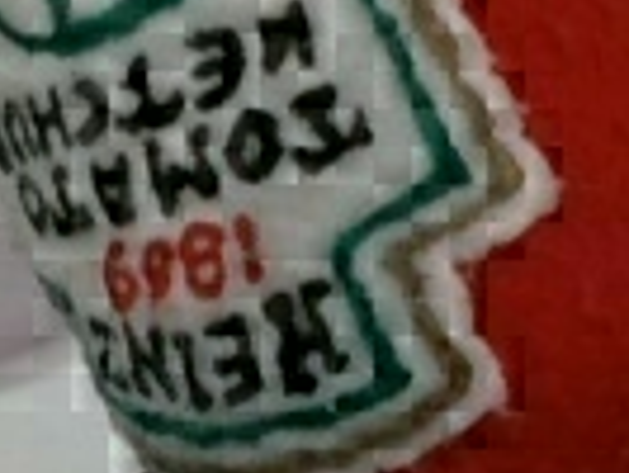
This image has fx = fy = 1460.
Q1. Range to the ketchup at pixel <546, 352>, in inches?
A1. around 5.0 in

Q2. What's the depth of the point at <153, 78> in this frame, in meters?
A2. around 0.119 m

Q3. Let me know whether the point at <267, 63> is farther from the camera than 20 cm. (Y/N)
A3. N

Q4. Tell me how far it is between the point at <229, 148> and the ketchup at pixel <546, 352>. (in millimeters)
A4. around 32 mm

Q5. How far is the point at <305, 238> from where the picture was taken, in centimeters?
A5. around 12.2 cm

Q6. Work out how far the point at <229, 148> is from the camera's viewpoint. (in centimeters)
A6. around 12.0 cm

